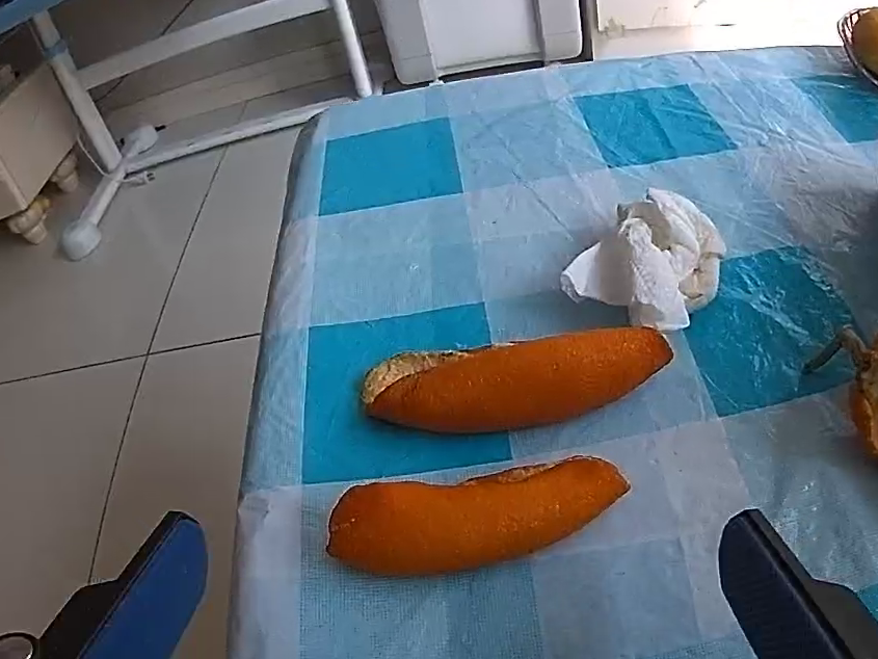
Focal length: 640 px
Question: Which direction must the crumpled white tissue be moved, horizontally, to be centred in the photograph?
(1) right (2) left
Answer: 2

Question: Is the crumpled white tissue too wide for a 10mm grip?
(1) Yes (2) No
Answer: 1

